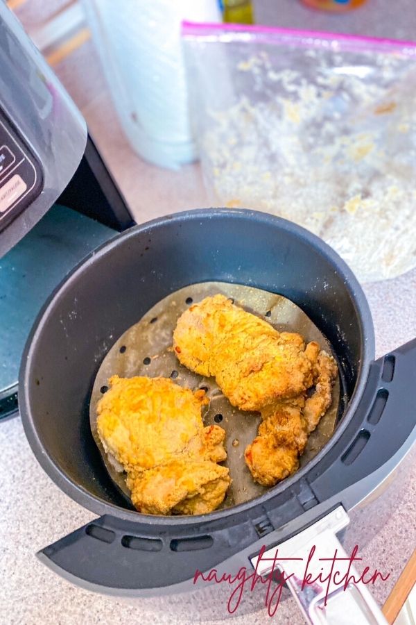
I need the depth offset of the fried chicken piece at pixel (x=259, y=378) relative to the basket vent slot at pixel (x=191, y=544), please. (Unit: centimetres) Tell me briefly. 10.4 cm.
How far is the perforated parchment paper liner at pixel (x=164, y=363) from the basket vent slot at pixel (x=191, y=544)? (Unit: centimetres) Tell me briefly. Around 19.2 cm.
what is distance between the fried chicken piece at pixel (x=259, y=378) and the surface at (x=401, y=60)
(Unit: centimetres) Tell me briefly. Best guess: 44.4 cm.
Estimate how far from the lens the perforated parchment paper liner at pixel (x=164, y=363) is. (Unit: centimetres) Tell me briefly. The perforated parchment paper liner at pixel (x=164, y=363) sits about 68.5 cm away.
30 cm: is the surface at (x=11, y=173) farther than that from the camera? Yes or no? yes
